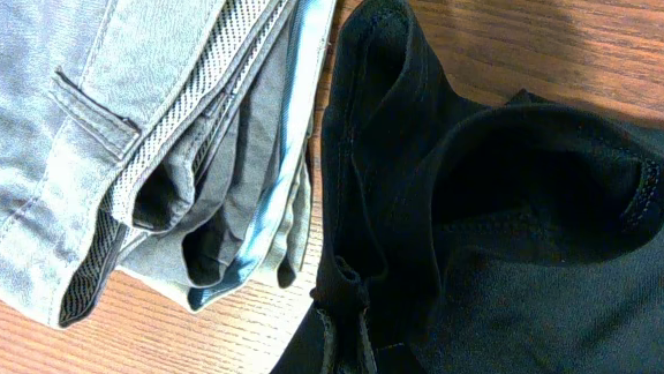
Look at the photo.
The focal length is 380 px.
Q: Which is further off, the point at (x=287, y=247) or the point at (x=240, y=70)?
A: The point at (x=287, y=247).
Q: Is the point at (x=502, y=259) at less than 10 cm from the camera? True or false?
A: False.
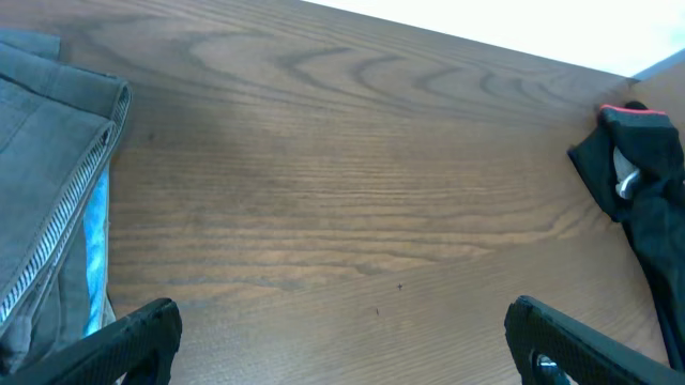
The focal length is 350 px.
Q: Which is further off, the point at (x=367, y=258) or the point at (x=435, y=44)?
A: The point at (x=435, y=44).
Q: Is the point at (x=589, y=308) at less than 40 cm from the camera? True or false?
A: False.
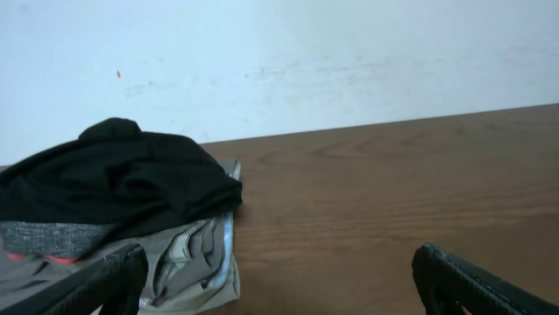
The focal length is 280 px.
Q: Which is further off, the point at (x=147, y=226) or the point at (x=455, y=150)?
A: The point at (x=455, y=150).
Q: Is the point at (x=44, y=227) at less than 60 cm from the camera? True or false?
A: True.
